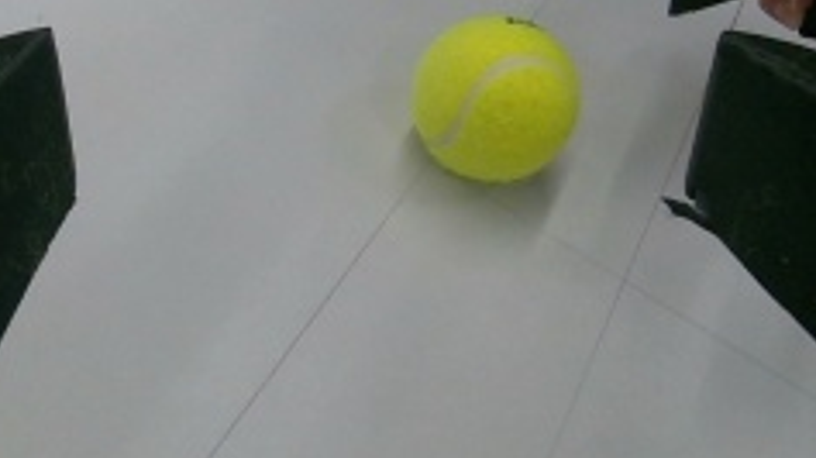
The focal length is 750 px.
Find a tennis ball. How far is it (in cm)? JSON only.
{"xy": [497, 98], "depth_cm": 27.4}
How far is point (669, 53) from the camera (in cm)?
39.8
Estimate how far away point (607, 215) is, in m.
0.321
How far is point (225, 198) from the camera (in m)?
0.291
